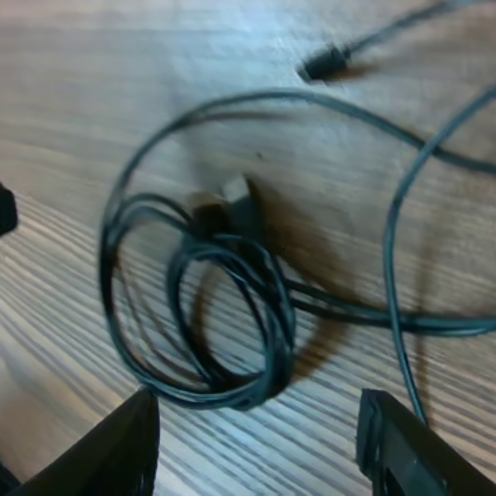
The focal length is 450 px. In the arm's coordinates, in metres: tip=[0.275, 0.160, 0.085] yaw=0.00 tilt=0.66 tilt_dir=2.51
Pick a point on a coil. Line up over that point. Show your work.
Coil: pixel (277, 324)
Going straight down, the gripper lands at: (396, 323)
Gap right in the picture ~ -0.049 m
Gap up in the picture ~ -0.005 m
Picture right, in the arm's axes = (cos(yaw), sin(yaw)) = (cos(0.00), sin(0.00)) = (1.000, 0.000)
Picture up, in the arm's axes = (-sin(yaw), cos(yaw)) = (0.000, 1.000)
Move = gap right * picture right + gap up * picture up = -0.049 * (1.000, 0.000) + (-0.005) * (0.000, 1.000) = (-0.049, -0.005) m
Target = tip + move = (0.275, 0.160) + (-0.049, -0.005) = (0.226, 0.155) m
Distance to move = sqrt((-0.049)**2 + (-0.005)**2) = 0.049 m
Lined up before the move (within 0.02 m)? 0.049 >= 0.02, so no
